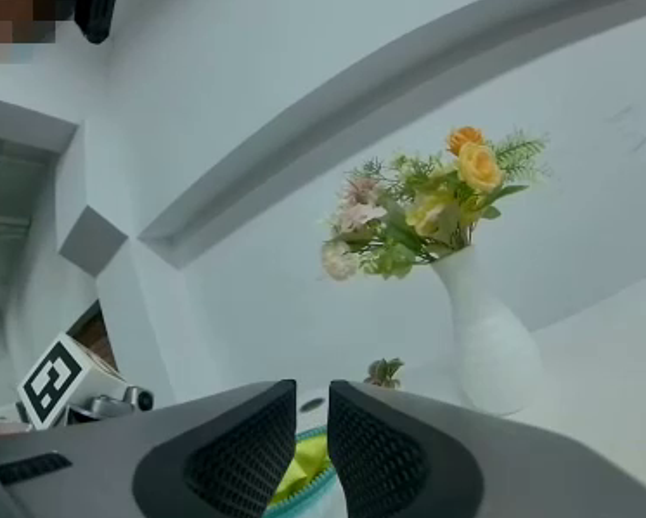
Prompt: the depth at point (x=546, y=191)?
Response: 53.8 centimeters

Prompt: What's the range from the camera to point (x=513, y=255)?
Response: 57.3 centimeters

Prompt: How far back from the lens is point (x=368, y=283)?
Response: 70.4 centimeters

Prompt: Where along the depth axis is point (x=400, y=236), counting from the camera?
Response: 29.9 centimeters

